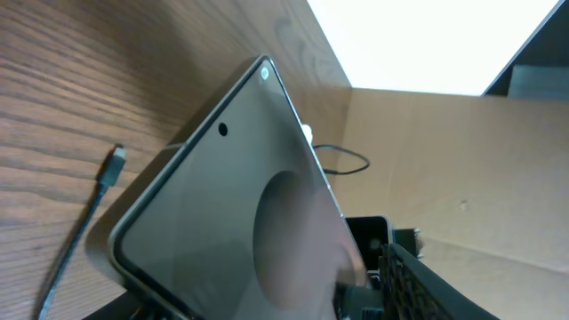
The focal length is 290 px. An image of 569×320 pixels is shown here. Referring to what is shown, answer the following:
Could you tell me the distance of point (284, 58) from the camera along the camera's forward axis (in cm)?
46.5

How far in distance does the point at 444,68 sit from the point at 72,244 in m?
0.78

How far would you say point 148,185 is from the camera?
0.199 feet

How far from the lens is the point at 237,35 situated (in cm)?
34.0

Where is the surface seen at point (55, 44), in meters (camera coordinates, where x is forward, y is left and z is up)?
(0.175, 0.142, 0.071)

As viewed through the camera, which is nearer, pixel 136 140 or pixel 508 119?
pixel 136 140

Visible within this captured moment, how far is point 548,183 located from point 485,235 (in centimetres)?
19.0

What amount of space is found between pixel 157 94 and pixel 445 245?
0.81 m

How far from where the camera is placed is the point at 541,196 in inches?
27.57

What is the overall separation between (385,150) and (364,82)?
0.22 meters

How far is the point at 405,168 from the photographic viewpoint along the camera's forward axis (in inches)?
33.09

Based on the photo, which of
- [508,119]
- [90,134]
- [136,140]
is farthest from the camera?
[508,119]

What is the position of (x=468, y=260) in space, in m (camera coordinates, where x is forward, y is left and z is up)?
(0.752, -0.479, -0.265)

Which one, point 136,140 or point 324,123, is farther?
point 324,123

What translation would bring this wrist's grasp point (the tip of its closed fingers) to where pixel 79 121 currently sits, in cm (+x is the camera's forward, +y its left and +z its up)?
(10.0, 14.0, 6.0)

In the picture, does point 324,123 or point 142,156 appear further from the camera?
point 324,123

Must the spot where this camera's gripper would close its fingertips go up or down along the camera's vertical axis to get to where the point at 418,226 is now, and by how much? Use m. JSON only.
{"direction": "down", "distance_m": 0.152}

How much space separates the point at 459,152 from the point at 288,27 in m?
0.60

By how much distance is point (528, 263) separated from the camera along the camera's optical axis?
70.0 centimetres

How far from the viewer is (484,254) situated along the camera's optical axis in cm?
73.9

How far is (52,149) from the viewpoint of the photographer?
0.18 m

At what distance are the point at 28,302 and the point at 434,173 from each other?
2.796 ft

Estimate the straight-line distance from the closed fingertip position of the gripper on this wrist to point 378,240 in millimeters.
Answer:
139

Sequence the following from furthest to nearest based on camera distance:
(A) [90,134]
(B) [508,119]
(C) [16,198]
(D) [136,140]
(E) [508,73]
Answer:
(B) [508,119] > (E) [508,73] > (D) [136,140] > (A) [90,134] > (C) [16,198]

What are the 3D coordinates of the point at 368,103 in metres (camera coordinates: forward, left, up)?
(0.907, -0.256, 0.178)

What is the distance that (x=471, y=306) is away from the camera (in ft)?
0.22

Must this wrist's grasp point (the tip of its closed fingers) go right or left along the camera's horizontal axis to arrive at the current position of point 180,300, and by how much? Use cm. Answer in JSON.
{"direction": "left", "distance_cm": 2.2}
